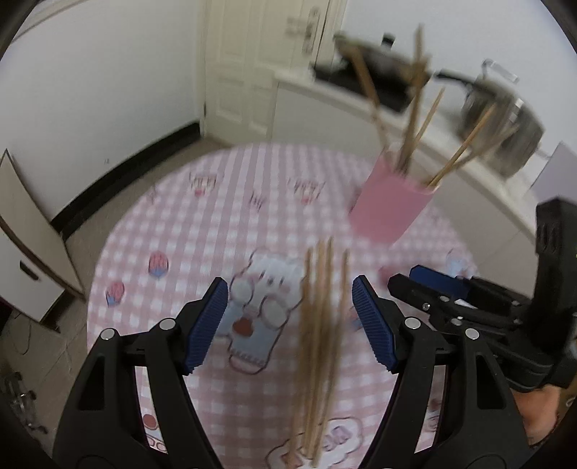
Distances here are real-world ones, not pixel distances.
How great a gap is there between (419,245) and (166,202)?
368 mm

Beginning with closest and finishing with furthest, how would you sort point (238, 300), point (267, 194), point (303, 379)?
point (303, 379) < point (238, 300) < point (267, 194)

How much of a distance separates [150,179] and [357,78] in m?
1.339

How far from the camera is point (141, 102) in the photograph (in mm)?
1030

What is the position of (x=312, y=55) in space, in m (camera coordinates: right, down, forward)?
(0.103, -0.764, 0.813)

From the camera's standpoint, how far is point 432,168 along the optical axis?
0.424 meters

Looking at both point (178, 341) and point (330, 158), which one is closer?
point (178, 341)

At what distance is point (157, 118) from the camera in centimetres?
121.2

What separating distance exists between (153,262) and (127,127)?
1.372m

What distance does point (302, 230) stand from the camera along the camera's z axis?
0.913ft

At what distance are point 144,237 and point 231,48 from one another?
50.75 inches

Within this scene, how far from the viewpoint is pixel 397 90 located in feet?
1.624

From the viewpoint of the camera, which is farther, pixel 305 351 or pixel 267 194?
pixel 267 194

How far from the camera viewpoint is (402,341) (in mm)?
65

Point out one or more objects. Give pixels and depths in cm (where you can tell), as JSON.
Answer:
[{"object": "round pink checked table", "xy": [173, 224], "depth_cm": 25.3}, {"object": "steel pot", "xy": [505, 119]}, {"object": "low cabinet", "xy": [22, 235]}, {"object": "pink cup", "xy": [391, 202], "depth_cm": 22.6}, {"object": "white door", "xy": [252, 54], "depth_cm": 95.6}]

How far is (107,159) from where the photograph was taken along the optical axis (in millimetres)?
1031

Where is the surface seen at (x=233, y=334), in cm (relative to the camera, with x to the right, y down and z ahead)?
(-5.4, 10.7, 18.8)

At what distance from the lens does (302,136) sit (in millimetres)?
575
